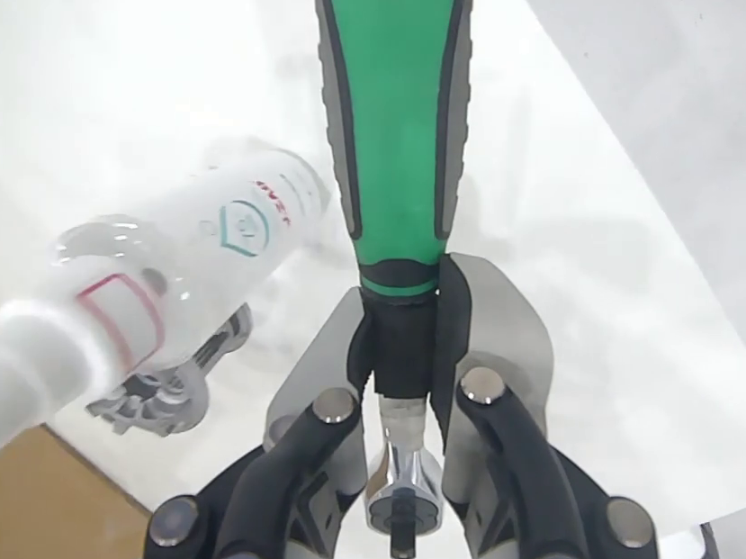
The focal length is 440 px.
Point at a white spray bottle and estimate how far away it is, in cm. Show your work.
Location: (156, 301)
Edges: (65, 233), (138, 371)
Size in the image = sqrt((138 - 65)^2 + (371 - 233)^2) = 156 px
True size ≈ 3.4 cm
Distance = focal length * true size / size in the image = 440 * 3.4 / 156 = 9.6 cm
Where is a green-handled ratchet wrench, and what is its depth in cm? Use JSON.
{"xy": [394, 63], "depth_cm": 7.4}
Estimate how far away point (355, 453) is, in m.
0.088
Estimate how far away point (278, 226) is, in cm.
13.7
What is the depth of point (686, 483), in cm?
22.5
